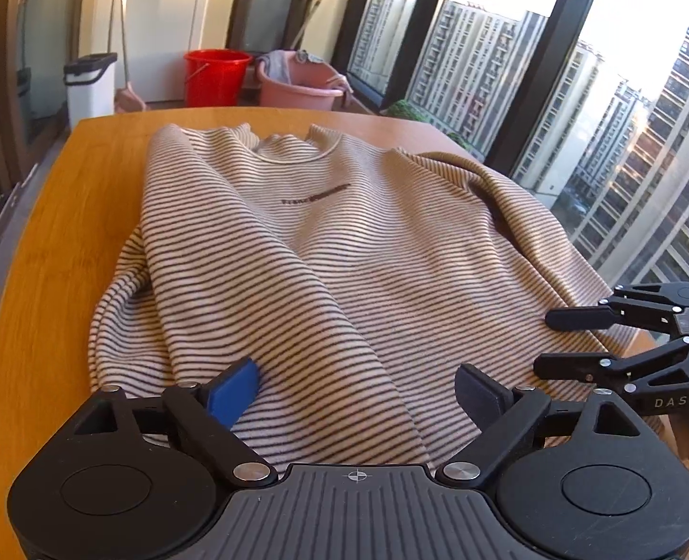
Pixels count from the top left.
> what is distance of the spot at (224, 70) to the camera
1350 mm
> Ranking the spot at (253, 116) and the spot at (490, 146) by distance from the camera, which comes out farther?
the spot at (490, 146)
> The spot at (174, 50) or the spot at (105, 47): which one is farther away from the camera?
the spot at (174, 50)
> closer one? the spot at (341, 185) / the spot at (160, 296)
the spot at (160, 296)
